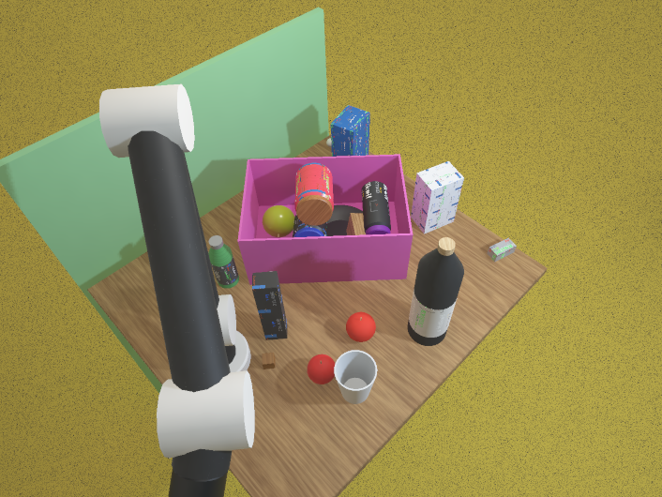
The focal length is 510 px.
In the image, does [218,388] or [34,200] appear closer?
[218,388]

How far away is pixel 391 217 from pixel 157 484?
1.29 m

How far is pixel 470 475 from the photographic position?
181.0cm

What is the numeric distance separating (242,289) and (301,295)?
0.474 feet

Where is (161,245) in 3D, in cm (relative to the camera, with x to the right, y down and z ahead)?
(-22.5, -0.5, 68.5)

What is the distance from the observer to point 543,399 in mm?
1968

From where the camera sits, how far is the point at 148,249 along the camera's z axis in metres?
0.70

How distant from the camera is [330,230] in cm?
132.9

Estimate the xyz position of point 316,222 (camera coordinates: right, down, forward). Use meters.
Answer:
(-0.033, -0.060, 1.178)

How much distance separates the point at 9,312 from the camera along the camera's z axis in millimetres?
2288

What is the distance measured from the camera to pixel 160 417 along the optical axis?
25.02 inches

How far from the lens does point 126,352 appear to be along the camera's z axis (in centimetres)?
215.2

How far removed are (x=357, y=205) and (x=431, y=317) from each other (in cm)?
45.8

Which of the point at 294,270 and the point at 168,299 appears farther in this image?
the point at 294,270

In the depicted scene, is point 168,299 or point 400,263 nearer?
point 168,299

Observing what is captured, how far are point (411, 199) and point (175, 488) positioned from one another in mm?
955

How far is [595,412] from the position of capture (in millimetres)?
1929

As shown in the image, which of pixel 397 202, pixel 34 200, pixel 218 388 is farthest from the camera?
pixel 397 202

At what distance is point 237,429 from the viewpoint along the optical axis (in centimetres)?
63.8

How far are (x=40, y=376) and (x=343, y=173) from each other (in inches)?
63.14

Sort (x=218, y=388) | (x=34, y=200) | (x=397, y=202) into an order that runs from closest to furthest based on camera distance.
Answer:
(x=218, y=388) → (x=34, y=200) → (x=397, y=202)

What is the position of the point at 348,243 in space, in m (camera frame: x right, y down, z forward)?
(0.038, -0.012, 1.120)

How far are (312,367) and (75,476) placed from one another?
4.327ft
